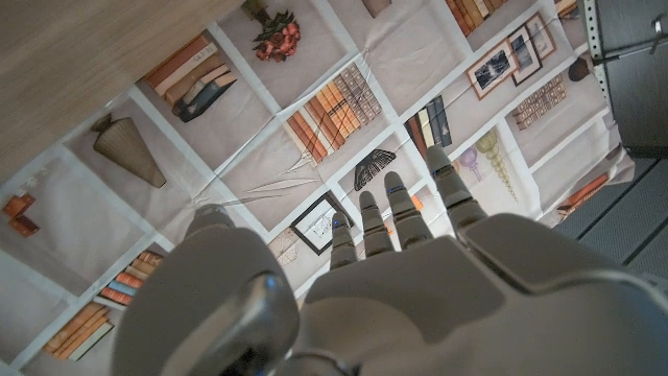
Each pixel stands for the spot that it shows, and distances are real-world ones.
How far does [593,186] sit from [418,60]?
621 mm

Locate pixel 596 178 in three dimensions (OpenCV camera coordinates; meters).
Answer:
(0.741, -0.041, 0.643)

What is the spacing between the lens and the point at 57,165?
0.395 meters

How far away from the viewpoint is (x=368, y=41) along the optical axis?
46.3 cm

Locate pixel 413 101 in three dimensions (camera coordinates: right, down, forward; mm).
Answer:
(183, -184, 502)

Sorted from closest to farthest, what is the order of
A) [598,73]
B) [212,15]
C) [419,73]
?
[212,15]
[419,73]
[598,73]

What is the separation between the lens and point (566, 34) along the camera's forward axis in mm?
537

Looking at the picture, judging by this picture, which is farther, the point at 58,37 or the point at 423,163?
the point at 423,163

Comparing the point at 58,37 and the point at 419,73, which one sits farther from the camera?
the point at 419,73

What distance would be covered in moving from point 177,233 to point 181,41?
320mm

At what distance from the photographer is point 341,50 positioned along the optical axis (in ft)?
1.497

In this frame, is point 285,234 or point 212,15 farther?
point 285,234

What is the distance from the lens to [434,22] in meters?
0.483

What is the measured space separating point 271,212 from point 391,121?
1.025 ft

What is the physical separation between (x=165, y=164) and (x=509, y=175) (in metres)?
0.777

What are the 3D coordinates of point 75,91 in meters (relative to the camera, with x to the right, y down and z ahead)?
(-0.353, -0.132, 0.324)

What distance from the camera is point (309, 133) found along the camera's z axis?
18.55 inches

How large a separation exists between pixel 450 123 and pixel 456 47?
0.477 feet

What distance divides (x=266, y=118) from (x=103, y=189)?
12.28 inches

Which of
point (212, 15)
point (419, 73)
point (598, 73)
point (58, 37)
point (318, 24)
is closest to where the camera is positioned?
point (58, 37)

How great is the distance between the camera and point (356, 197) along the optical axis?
0.519 metres

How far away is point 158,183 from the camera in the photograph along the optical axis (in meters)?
0.431

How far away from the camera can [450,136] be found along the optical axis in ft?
1.751
